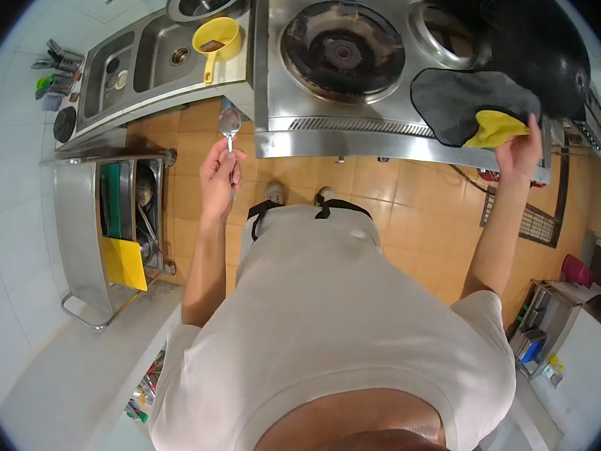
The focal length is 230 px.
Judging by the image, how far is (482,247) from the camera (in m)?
0.323

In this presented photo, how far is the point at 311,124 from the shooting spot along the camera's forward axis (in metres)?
0.650

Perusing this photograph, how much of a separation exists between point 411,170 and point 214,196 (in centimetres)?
141.1

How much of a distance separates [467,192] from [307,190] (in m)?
1.244

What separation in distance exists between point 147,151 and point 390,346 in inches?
73.50

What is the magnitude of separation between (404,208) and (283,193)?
2.736 ft

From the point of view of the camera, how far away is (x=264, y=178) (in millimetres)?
1435

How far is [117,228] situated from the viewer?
0.986 meters

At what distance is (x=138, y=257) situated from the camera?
102.4 centimetres

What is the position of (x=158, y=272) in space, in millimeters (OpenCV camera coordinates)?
(-955, 306, 1324)

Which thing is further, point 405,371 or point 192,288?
point 192,288

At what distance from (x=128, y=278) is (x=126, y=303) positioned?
154 millimetres

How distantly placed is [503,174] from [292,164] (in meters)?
1.185

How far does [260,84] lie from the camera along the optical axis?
58.4cm

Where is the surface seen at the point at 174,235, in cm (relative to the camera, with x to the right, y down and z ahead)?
(-94.9, 6.5, 155.7)

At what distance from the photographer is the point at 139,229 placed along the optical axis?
1275 millimetres

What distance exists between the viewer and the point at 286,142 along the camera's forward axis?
2.075 ft

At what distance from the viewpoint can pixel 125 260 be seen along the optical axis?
1.018 metres

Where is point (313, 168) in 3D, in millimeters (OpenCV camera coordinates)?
(79, -347, 1386)
